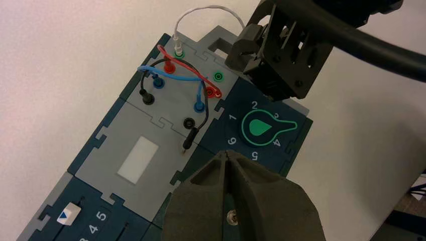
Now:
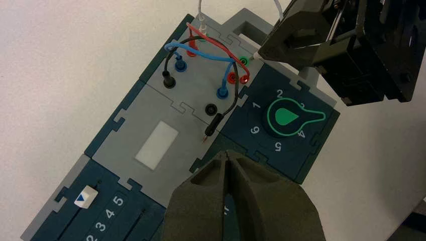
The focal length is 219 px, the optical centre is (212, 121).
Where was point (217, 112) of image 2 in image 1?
[194, 125]
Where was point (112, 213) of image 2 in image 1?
[95, 228]
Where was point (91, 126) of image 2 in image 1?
[76, 143]
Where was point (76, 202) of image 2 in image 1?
[58, 219]
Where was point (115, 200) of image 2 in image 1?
[98, 215]
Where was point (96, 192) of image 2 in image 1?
[79, 209]
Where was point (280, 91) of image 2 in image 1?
[255, 103]
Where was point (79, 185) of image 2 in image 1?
[62, 202]
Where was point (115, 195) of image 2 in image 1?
[98, 210]
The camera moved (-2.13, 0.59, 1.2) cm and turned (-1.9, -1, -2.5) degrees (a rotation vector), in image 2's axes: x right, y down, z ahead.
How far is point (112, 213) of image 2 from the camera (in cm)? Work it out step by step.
Same point in image 1: (95, 228)
Lens distortion: small
With the camera's turn undone = (95, 228) rotated by (1.9, 1, 2.5) degrees = (97, 213)
Shift in x = 97 - 112 = -15 px
Pixels from centre = 97 - 212 = -115 px
Depth = (focal length * move right - pixels from centre * move ahead) / shift = (219 * (-2.13) - (-115) * 1.2) / (-15) = (-466.47 - (-138)) / (-15) = -328.47 / (-15) = 21.9 cm
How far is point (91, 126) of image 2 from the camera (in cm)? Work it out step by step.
Same point in image 1: (76, 143)
Lens distortion: small
With the camera's turn undone = (76, 143) rotated by (1.9, 1, 2.5) degrees = (81, 130)
Shift in x = 81 - 91 = -10 px
Pixels from centre = 81 - 212 = -131 px
Depth = (focal length * move right - pixels from centre * move ahead) / shift = (219 * (-2.13) - (-131) * 1.2) / (-10) = (-466.47 - (-157.2)) / (-10) = -309.27 / (-10) = 30.9 cm
